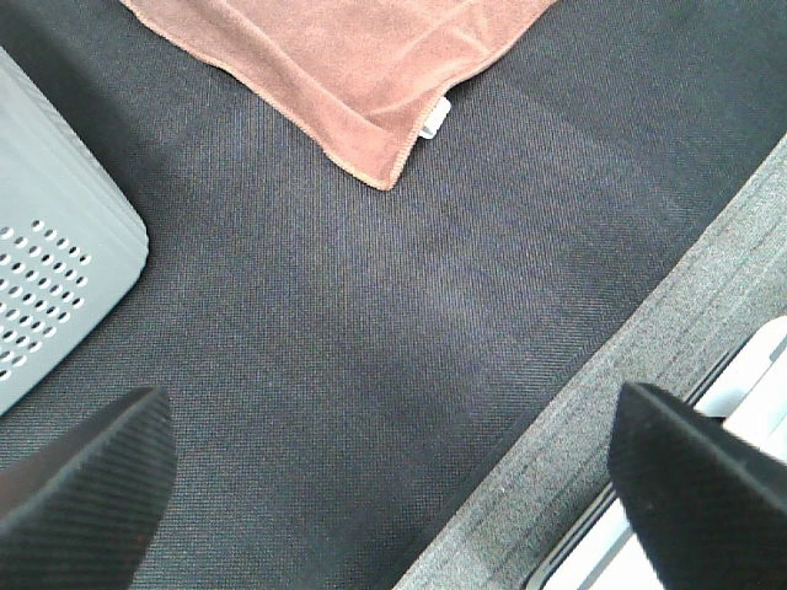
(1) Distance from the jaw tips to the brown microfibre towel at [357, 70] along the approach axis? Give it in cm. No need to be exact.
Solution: About 34 centimeters.
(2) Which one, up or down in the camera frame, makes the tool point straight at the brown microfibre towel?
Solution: Up.
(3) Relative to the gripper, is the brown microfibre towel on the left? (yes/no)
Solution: Yes.
